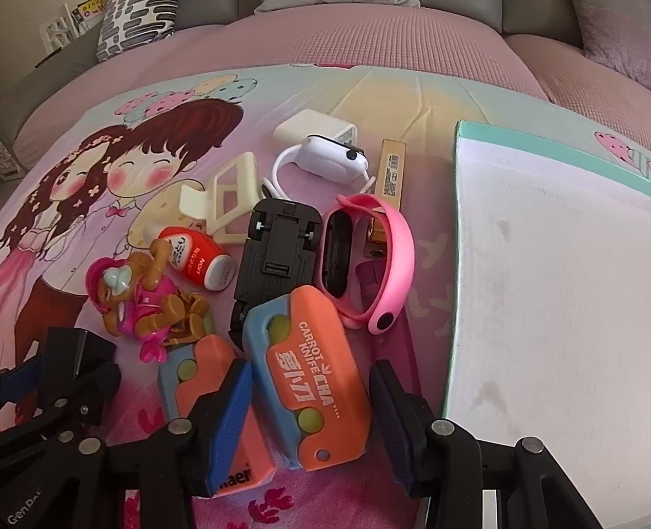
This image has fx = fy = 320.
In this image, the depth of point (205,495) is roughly 5.5 cm.
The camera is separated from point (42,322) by 16.1 cm.
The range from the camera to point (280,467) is 11.2 cm.
